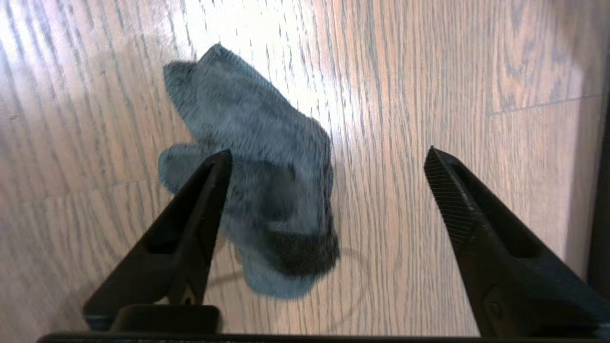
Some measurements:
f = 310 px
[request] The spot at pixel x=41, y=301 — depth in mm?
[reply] 210 mm
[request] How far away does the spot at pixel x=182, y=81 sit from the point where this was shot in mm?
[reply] 203 mm
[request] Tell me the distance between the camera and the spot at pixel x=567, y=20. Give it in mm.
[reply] 261 mm
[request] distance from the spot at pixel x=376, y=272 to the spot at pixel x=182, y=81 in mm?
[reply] 218 mm
